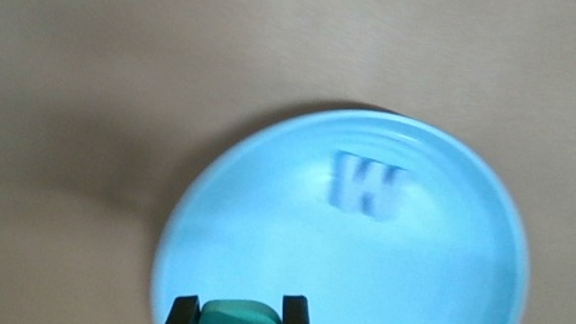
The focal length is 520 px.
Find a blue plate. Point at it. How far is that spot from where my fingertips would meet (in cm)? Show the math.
Where the fingertips would meet: pixel (240, 321), depth ≈ 16.4 cm
Blue plate: pixel (366, 212), depth ≈ 28.2 cm
Ahead = object depth - fingertip depth = 28.2 - 16.4 = 11.8 cm
Right of the fingertips ≈ 6.0 cm
Down from the fingertips ≈ -1.7 cm
Distance = √(ahead² + right² + down²) = √(11.8² + 6.0² + (-1.7)²) = 13.3 cm
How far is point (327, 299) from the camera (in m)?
0.291
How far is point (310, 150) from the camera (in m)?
0.270
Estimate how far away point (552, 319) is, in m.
0.313
